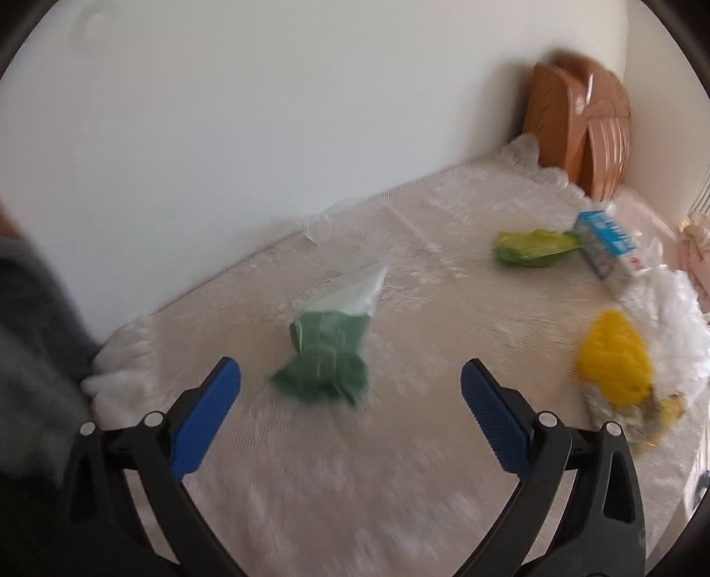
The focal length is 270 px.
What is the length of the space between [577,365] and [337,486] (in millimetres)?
214

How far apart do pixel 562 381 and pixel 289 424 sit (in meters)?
0.22

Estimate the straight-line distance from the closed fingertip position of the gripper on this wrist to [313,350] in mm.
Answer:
34

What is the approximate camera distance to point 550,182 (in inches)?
12.82

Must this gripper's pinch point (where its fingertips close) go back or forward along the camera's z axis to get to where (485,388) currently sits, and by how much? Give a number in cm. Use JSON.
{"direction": "back", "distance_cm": 4.5}

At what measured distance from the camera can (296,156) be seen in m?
0.24

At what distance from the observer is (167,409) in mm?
181

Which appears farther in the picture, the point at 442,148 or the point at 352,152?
the point at 442,148

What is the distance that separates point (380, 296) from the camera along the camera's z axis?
0.23 meters

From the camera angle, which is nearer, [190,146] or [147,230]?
[190,146]

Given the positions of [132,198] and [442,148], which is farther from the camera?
[442,148]

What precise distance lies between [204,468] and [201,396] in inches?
5.40

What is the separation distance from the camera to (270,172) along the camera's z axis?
0.24 m

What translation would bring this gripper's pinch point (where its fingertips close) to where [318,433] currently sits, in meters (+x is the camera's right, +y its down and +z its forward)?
(-0.021, 0.064, 0.038)

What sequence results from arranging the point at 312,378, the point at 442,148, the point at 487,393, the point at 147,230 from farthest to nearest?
the point at 442,148
the point at 147,230
the point at 312,378
the point at 487,393

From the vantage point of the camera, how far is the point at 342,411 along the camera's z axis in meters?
0.18

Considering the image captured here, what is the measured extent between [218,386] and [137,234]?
0.671 ft

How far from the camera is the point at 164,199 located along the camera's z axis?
19.5 centimetres

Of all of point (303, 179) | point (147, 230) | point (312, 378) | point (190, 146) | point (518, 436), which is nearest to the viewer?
point (518, 436)

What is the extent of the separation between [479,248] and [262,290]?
0.723ft

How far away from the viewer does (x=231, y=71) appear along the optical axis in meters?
0.15

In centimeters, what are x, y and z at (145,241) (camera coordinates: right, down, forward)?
(-19.6, -4.6, 20.6)

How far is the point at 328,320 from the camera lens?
0.17 metres

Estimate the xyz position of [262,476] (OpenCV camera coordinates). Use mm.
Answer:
(-61, 130, 150)

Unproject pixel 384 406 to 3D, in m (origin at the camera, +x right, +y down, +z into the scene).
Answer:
(0.024, 0.081, 0.176)

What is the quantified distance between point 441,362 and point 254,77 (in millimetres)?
277

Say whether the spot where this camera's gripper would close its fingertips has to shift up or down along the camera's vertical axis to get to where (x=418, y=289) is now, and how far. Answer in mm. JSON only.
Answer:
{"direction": "up", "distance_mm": 34}
